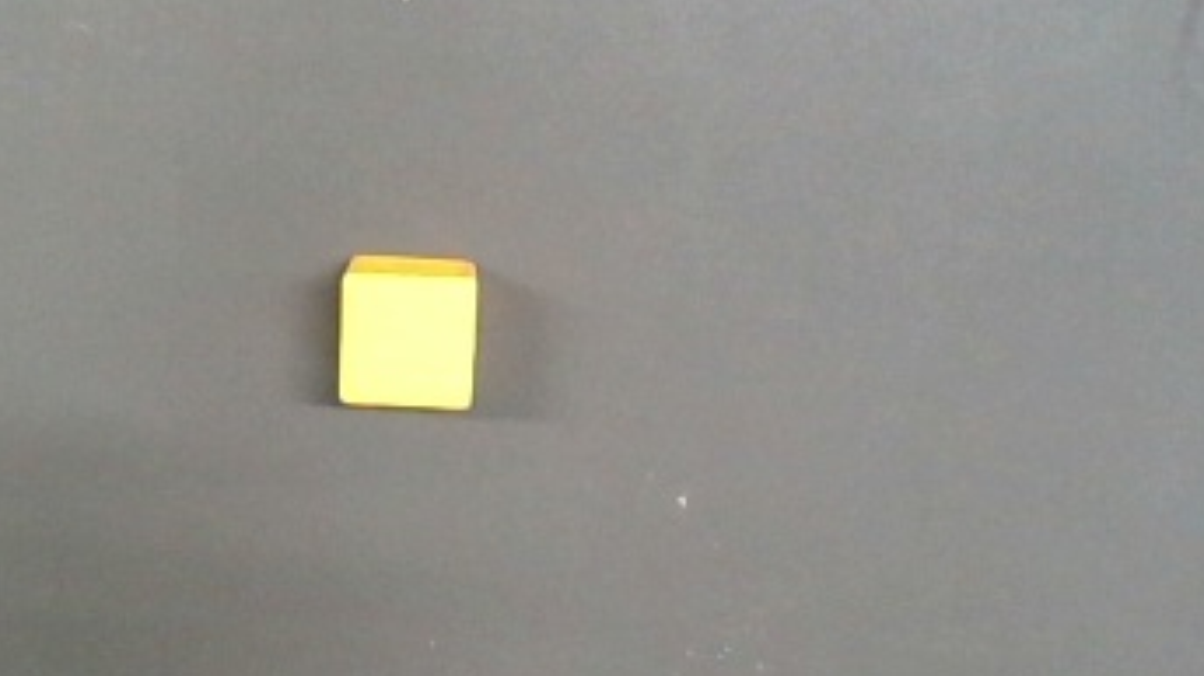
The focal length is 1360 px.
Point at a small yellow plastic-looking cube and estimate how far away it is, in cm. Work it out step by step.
Location: (407, 306)
Endpoints: (409, 257), (409, 408)
Span in pixels = 408 − 257 = 151 px
Physical span ≈ 5.7 cm
Distance from the camera = focal length × physical span / span in pixels = 1360 × 5.7 / 151 = 51.3 cm
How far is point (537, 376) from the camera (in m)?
0.564
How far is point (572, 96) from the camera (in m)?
0.532
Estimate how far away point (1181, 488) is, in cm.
57.5
